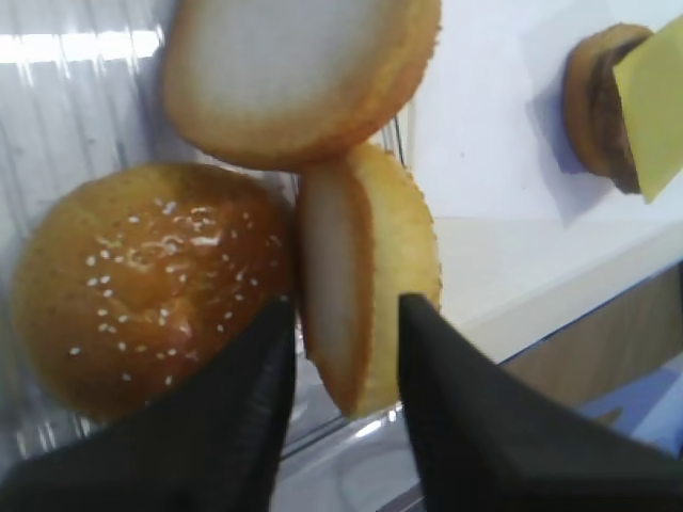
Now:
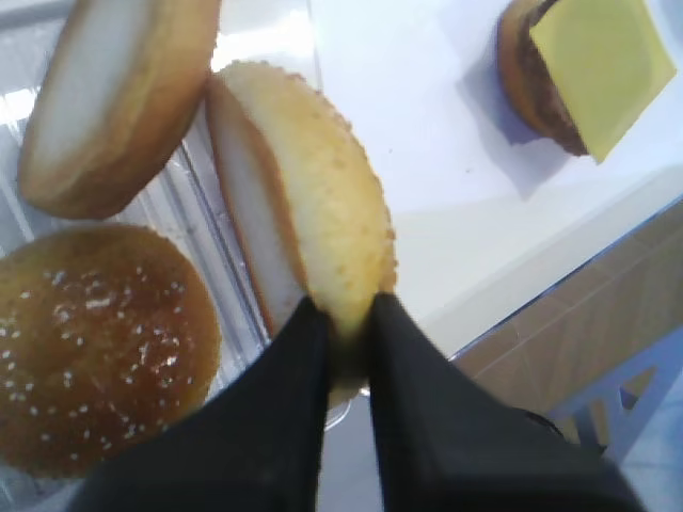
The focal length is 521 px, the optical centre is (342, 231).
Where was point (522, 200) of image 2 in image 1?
[563, 225]
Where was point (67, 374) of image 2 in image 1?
[164, 312]
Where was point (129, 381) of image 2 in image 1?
[220, 329]
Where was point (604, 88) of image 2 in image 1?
[662, 133]
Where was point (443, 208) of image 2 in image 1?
[498, 220]
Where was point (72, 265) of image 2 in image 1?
[182, 197]
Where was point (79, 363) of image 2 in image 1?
[176, 301]
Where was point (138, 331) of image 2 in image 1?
[238, 277]
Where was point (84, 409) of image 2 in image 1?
[173, 352]
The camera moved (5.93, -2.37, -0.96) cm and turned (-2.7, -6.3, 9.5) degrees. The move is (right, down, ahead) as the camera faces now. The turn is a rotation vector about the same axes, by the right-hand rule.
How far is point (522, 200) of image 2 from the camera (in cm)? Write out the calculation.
Same point in image 1: (563, 225)
Lens distortion: small
Without the rotation = (563, 225) rotated by (2.7, 6.3, -9.5) degrees = (628, 156)
Shift in x = 628 − 522 = 106 px
Pixels from centre = 628 − 342 = 286 px
Depth = (focal length × move right − pixels from centre × move ahead) / shift = (521 × 5.93 − 286 × (-0.96)) / 106 = (3089.53 − (-274.56)) / 106 = 3364.09 / 106 = 31.7 cm
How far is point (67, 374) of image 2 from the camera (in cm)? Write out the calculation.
Same point in image 1: (164, 312)
Lens distortion: small
Without the rotation = (164, 312) rotated by (2.7, 6.3, -9.5) degrees = (240, 308)
Shift in x = 240 − 67 = 173 px
Pixels from centre = 240 − 342 = -102 px
Depth = (focal length × move right − pixels from centre × move ahead) / shift = (521 × 5.93 − (-102) × (-0.96)) / 173 = (3089.53 − 97.92) / 173 = 2991.61 / 173 = 17.3 cm
